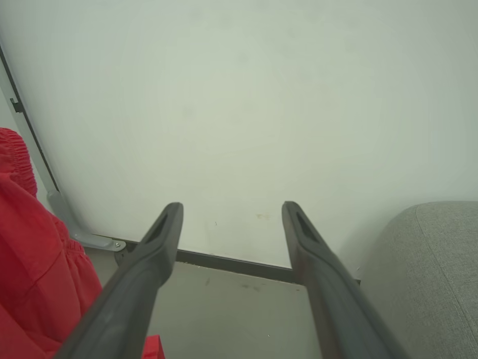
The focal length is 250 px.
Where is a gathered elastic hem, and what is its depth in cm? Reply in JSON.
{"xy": [15, 153], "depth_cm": 19.7}
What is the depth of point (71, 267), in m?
0.228
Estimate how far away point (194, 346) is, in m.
0.553
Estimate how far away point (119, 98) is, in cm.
55.6
